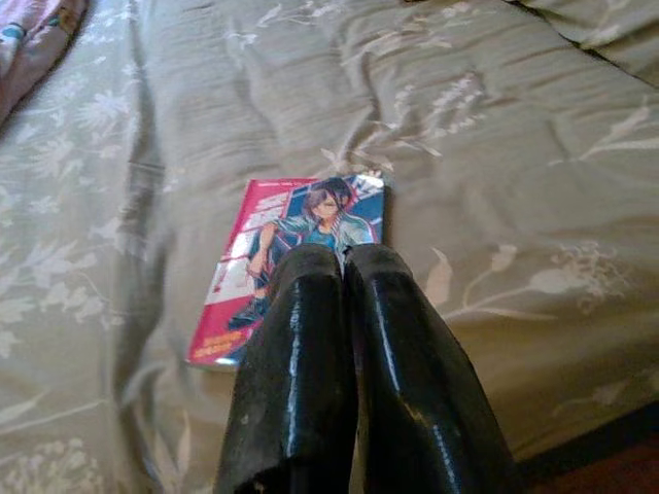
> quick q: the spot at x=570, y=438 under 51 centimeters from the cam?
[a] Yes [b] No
a
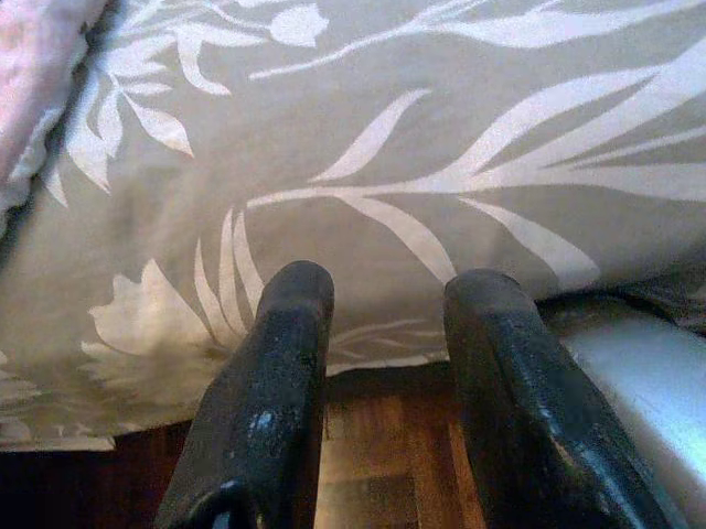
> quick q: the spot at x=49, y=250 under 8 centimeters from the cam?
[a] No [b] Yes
a
